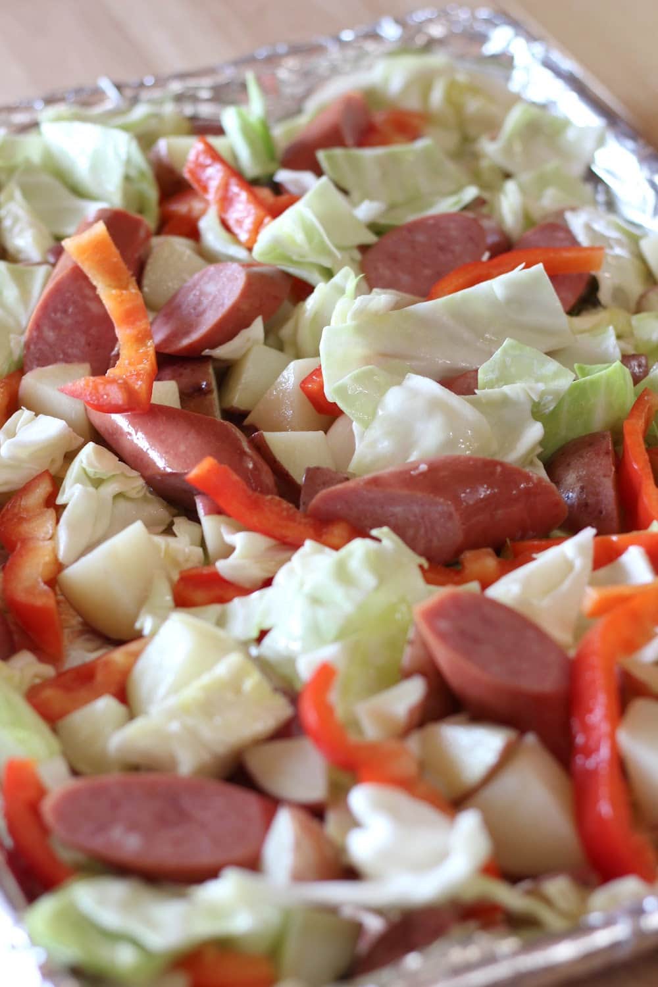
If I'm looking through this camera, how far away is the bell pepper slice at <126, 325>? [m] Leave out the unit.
0.388
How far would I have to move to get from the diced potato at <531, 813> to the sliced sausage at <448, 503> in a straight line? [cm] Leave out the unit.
7.8
